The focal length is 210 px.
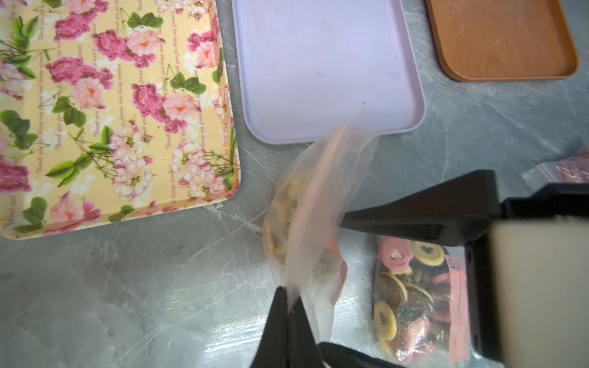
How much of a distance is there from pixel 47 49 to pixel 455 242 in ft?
1.308

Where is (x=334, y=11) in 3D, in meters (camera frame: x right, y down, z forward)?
(0.061, -0.208, 0.270)

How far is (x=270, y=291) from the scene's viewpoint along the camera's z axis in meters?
0.211

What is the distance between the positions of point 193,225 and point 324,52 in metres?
0.245

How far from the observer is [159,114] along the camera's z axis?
0.219 m

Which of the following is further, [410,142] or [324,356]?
[410,142]

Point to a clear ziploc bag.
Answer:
[313, 203]

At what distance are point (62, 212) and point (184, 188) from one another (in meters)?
0.110

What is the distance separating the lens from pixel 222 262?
0.685 ft

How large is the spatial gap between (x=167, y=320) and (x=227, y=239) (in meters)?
0.086

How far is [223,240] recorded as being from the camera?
21.2cm

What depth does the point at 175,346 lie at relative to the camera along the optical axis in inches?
7.59

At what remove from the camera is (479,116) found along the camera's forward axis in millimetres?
278

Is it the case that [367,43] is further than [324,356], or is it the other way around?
[367,43]

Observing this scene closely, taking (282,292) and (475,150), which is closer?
(282,292)

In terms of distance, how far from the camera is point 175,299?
199 mm

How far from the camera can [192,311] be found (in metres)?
0.199

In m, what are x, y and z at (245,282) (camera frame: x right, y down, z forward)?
(-0.043, 0.097, 0.209)
